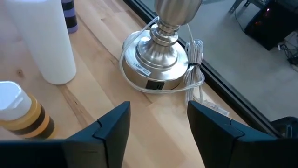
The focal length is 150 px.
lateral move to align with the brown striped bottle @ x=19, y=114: Left by 11.8 centimetres
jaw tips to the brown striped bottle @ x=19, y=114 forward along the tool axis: 1.2 centimetres
